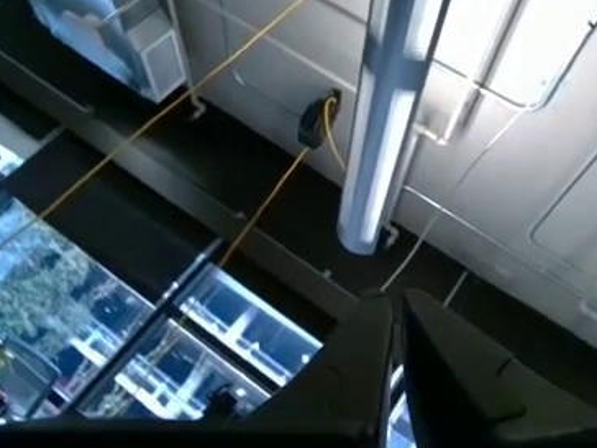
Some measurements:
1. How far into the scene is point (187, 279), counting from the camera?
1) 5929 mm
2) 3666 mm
2
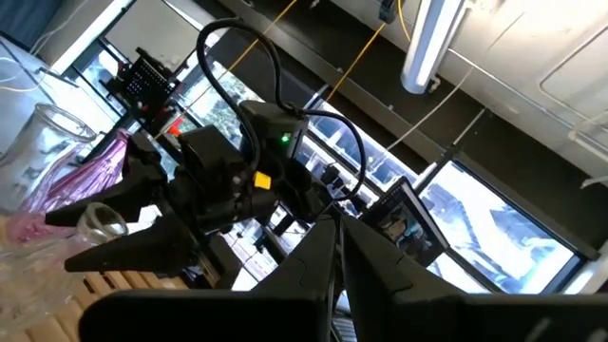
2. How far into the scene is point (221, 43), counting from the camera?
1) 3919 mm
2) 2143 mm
1
